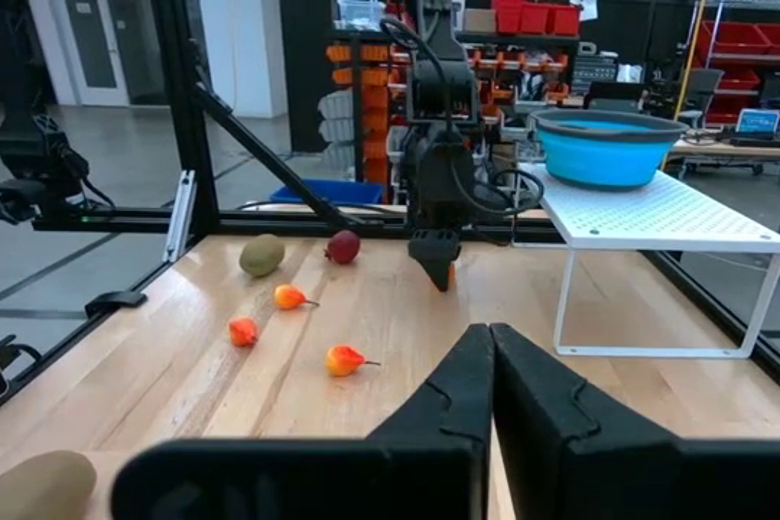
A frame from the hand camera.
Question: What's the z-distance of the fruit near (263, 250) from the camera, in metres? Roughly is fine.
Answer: It's roughly 0.64 metres from the lens.

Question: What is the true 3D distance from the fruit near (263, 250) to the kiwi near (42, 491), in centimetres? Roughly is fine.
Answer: Estimated: 39 centimetres.

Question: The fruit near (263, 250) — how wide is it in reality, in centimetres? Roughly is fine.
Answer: I'd put it at 5 centimetres.

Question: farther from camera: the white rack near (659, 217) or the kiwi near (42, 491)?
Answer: the white rack

